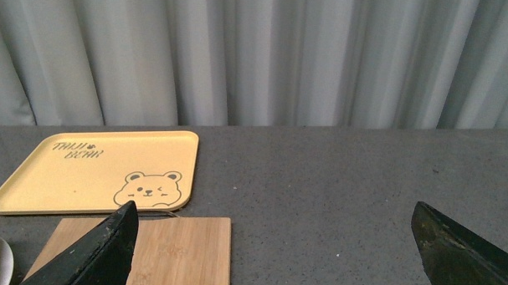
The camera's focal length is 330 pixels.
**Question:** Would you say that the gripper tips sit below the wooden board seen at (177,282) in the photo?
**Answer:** no

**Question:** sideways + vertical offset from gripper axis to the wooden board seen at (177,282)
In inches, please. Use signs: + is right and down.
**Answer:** [-3.2, +10.4]

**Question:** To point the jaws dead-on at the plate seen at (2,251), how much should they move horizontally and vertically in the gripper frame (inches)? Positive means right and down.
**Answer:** [-11.9, +10.2]

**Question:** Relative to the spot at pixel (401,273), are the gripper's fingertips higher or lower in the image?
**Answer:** higher

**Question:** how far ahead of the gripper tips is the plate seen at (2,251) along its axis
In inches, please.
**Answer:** 8.0

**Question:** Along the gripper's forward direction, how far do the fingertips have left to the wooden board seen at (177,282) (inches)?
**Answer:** 6.6

